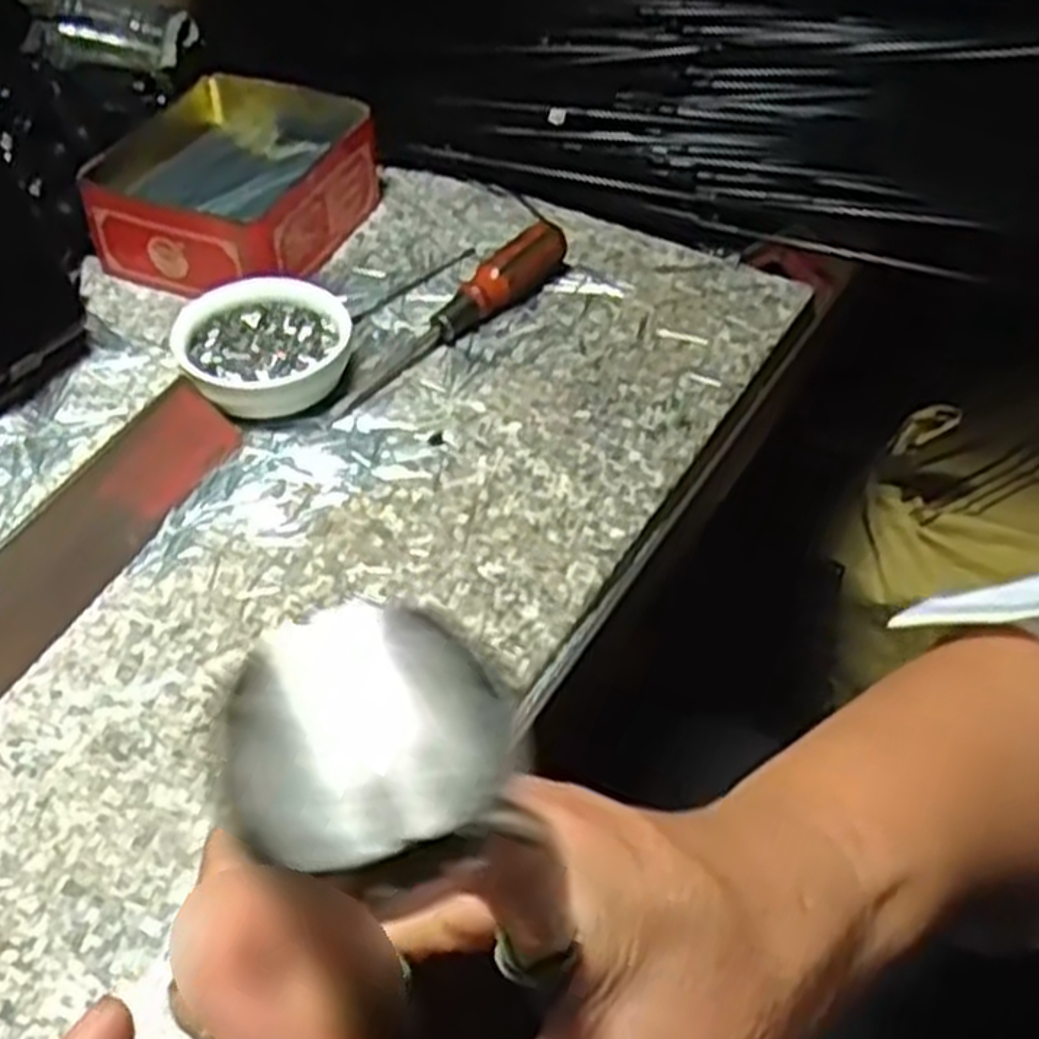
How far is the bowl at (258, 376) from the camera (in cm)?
47.2
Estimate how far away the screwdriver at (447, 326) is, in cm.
49.1
